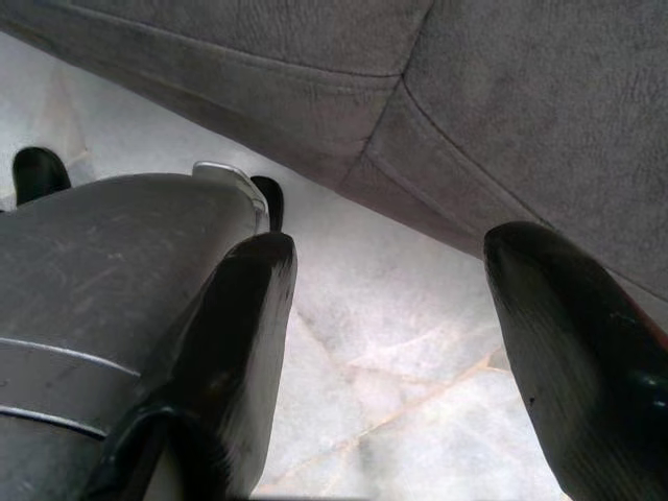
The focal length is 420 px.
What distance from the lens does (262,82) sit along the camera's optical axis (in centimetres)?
23.0

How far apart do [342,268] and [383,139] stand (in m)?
0.391

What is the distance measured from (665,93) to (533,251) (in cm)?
16.6

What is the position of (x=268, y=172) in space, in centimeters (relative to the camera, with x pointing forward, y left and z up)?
(58.4, 9.1, 9.3)

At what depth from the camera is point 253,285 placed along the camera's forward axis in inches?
2.70

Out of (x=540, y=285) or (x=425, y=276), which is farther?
(x=425, y=276)

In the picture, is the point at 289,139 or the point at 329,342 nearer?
the point at 289,139

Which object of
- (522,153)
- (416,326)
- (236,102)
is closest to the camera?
(522,153)

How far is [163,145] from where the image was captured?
572 millimetres

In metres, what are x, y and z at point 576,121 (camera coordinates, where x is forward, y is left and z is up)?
(0.199, -0.115, 0.056)

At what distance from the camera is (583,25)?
0.589ft

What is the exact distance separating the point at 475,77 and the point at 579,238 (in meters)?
0.121

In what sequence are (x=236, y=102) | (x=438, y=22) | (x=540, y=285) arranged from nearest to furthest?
(x=540, y=285)
(x=438, y=22)
(x=236, y=102)

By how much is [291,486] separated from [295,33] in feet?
2.333

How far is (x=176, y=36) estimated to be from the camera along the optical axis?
0.217 m

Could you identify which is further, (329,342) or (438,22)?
(329,342)

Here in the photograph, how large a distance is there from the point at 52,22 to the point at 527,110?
0.862 feet

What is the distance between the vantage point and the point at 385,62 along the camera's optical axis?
205 millimetres

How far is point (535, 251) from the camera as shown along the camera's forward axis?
0.078 m

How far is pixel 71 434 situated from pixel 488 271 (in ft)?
0.295

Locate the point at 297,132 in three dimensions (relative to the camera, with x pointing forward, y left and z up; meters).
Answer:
(0.260, 0.022, 0.067)

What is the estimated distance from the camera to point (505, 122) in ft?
0.679

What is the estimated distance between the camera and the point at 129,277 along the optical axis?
0.102m
